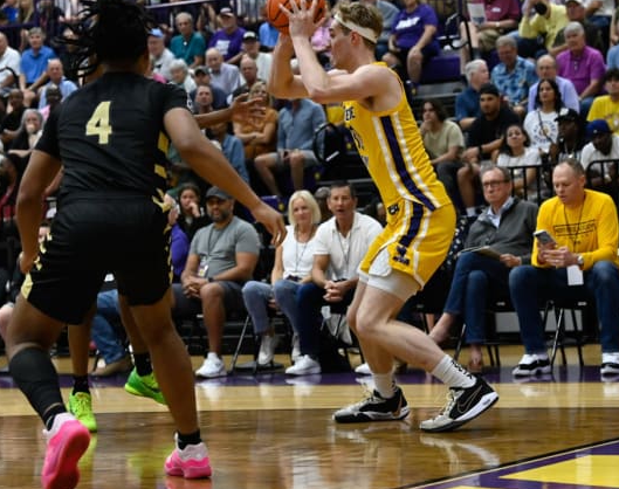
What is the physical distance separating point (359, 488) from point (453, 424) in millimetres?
1674

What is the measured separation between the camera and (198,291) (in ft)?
37.1

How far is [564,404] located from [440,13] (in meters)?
9.86

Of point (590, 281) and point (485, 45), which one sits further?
point (485, 45)

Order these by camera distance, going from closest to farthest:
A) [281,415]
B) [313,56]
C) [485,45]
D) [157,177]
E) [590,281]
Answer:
[157,177] → [313,56] → [281,415] → [590,281] → [485,45]

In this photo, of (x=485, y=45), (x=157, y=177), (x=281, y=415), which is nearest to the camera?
(x=157, y=177)

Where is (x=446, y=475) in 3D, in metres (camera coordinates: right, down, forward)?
(0.49, 0.83, 5.05)

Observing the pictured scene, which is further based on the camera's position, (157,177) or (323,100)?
(323,100)

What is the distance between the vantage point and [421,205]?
646 centimetres

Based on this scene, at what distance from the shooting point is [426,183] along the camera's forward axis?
6488mm

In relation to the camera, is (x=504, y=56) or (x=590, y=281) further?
(x=504, y=56)

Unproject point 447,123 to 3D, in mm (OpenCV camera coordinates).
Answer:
(1280, -1123, 12903)

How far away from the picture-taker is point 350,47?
21.8 feet

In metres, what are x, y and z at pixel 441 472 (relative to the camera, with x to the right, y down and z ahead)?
(0.49, 0.84, 5.14)

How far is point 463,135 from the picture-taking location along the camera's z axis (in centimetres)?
1373

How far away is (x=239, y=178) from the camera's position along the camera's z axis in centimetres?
506

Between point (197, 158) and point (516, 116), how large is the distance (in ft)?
28.0

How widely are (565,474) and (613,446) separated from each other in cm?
76

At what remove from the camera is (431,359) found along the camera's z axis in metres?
6.51

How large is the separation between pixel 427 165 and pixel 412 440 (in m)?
1.30

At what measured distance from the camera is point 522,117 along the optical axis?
44.1 ft

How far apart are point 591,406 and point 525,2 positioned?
8.74 metres

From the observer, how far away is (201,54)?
17211mm
